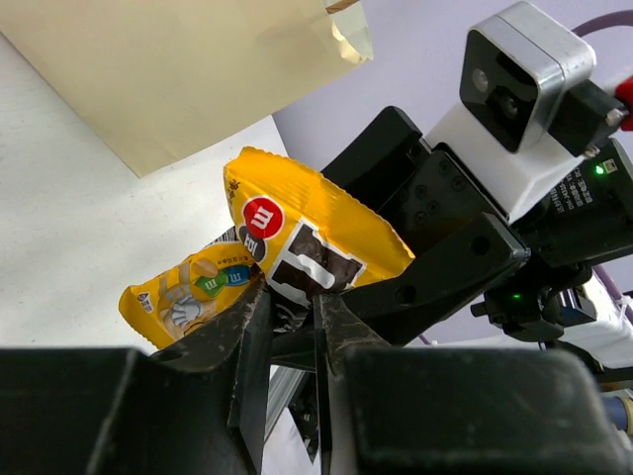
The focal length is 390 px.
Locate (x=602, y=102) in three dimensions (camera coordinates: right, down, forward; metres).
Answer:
(0.103, -0.049, 0.134)

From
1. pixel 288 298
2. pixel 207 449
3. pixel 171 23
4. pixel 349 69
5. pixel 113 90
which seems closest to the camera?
pixel 207 449

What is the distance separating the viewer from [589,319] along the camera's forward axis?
0.30 metres

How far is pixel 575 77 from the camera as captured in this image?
13.3 centimetres

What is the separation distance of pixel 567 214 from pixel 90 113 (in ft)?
1.30

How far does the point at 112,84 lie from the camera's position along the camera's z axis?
13.31 inches

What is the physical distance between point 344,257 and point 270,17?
0.710 ft

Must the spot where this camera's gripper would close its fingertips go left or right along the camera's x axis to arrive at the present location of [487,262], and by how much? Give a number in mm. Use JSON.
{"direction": "right", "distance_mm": 71}

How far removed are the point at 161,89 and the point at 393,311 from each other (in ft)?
0.95

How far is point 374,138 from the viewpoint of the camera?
0.18 metres

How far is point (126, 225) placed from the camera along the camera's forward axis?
1.297 ft

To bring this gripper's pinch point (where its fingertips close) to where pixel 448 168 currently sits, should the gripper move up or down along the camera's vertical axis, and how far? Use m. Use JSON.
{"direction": "up", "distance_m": 0.048}

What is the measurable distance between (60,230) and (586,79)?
375 mm

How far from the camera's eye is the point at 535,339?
0.930 feet

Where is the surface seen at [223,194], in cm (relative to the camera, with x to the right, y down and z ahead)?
(-12.2, -6.6, 55.0)

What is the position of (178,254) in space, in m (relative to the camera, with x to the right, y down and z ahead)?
(-0.151, 0.016, 0.450)

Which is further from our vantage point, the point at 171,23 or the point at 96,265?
the point at 96,265

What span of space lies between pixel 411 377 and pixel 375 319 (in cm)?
12.8

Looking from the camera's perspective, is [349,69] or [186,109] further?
[186,109]

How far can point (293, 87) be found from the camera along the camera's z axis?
1.066 ft

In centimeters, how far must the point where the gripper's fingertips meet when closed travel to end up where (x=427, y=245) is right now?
6.6

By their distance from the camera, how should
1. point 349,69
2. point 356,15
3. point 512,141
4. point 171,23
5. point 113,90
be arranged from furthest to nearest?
1. point 356,15
2. point 113,90
3. point 349,69
4. point 171,23
5. point 512,141

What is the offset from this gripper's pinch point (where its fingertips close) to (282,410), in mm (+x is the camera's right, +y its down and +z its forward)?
(-32, 221, 397)

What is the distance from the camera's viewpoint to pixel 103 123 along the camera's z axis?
0.37 metres

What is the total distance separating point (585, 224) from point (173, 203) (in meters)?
0.40

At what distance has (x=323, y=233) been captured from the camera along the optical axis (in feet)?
0.44

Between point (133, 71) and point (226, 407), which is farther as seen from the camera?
point (133, 71)
